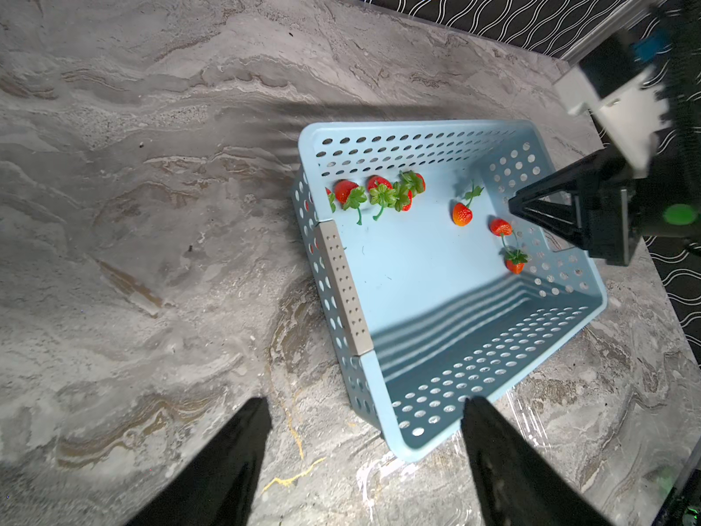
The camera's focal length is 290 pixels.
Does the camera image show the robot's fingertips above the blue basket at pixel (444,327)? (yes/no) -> No
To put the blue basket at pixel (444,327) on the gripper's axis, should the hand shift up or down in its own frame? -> down
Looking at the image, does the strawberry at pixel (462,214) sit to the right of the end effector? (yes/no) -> Yes
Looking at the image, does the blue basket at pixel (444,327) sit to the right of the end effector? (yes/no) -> Yes
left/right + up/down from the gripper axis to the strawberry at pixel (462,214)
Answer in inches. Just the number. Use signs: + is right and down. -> [4.3, 1.4]
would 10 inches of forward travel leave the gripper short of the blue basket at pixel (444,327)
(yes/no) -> No
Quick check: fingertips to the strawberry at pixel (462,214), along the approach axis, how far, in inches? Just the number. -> 10.6
